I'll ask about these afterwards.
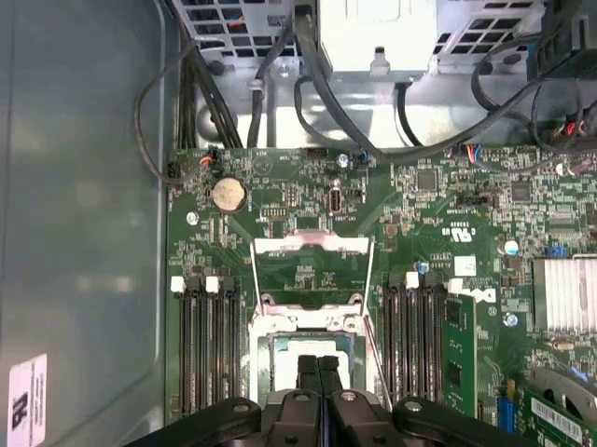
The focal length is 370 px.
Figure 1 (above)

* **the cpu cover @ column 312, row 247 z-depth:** 9.0 inches
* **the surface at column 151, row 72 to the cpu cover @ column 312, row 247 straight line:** 5.6 inches
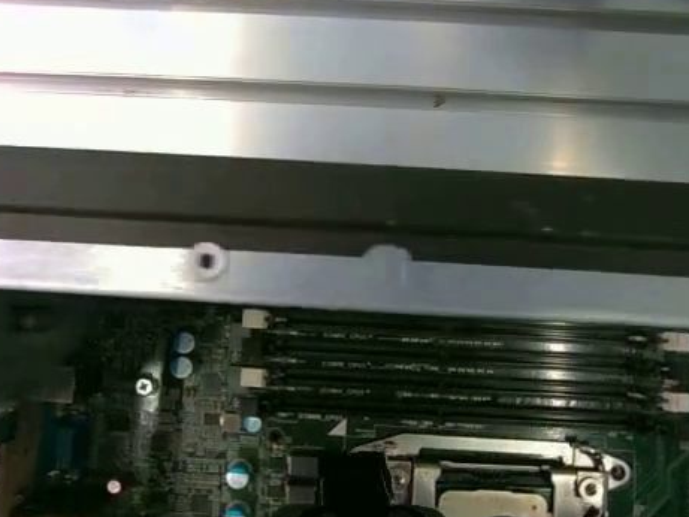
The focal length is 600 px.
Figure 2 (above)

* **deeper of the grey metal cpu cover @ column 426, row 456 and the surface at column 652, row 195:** the grey metal cpu cover @ column 426, row 456
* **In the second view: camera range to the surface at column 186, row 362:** 8.3 inches
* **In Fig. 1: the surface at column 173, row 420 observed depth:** 8.8 inches
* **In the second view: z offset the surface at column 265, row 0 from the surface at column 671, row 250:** 7.1 inches
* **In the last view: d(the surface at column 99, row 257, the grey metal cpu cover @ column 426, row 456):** 6.8 inches
